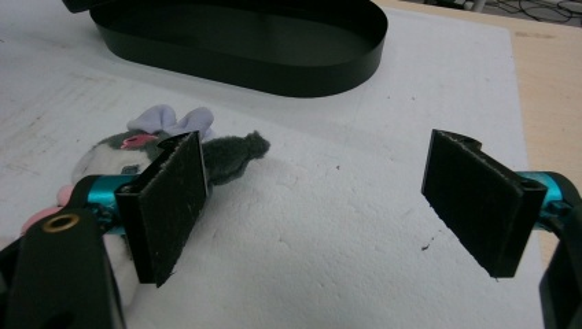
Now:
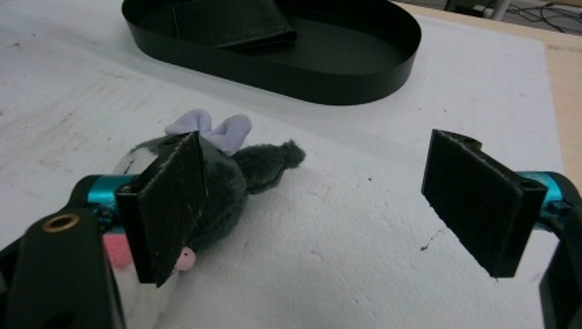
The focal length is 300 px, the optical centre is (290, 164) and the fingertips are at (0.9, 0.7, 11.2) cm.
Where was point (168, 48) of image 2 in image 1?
[137, 48]
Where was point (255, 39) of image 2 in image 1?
[225, 35]
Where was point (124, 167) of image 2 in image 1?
[83, 166]
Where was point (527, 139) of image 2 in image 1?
[492, 122]
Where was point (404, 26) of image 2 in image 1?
[372, 17]
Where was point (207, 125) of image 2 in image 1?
[171, 120]
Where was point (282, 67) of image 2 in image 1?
[250, 62]
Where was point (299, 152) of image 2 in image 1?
[264, 143]
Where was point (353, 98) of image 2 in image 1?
[322, 89]
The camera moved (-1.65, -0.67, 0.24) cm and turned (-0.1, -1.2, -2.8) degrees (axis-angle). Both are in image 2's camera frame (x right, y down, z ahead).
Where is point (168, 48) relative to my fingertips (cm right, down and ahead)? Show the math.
In image 1: (137, 48)
Lens distortion: small
Corrected for the turn = (137, 48) rotated by (0.1, 1.2, 2.8) degrees = (151, 41)
Disparity in x = 151 - 168 = -17 px
Pixels from centre = 151 - 290 = -139 px
Depth = (focal length * move right - pixels from centre * move ahead) / disparity = (300 * (-1.65) - (-139) * 0.24) / (-17) = (-495 - (-33.36)) / (-17) = -461.64 / (-17) = 27.2 cm
Right of the camera ≈ -11.2 cm
Down from the camera ≈ -10.6 cm
Offset = (right, down, depth) - fingertips = (-11.2, -10.6, 27.2) - (0.9, 0.7, 11.2) = (-12.1, -11.3, 16.0) cm
Would the fingertips close on that exact spot? no
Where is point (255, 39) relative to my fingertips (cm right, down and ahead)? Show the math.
In image 1: (225, 35)
Lens distortion: small
Corrected for the turn = (225, 35) rotated by (0.1, 1.2, 2.8) degrees = (238, 32)
Disparity in x = 238 - 255 = -17 px
Pixels from centre = 238 - 290 = -52 px
Depth = (focal length * move right - pixels from centre * move ahead) / disparity = (300 * (-1.65) - (-52) * 0.24) / (-17) = (-495 - (-12.48)) / (-17) = -482.52 / (-17) = 28.4 cm
Right of the camera = (x - centre x) * depth / focal length = (255 - 290) * 28.4 / 300 = -3.3 cm
Down from the camera = (y - centre y) * depth / focal length = (39 - 164) * 28.4 / 300 = -11.8 cm
Offset = (right, down, depth) - fingertips = (-3.3, -11.8, 28.4) - (0.9, 0.7, 11.2) = (-4.2, -12.5, 17.2) cm
Would the fingertips close on that exact spot? no
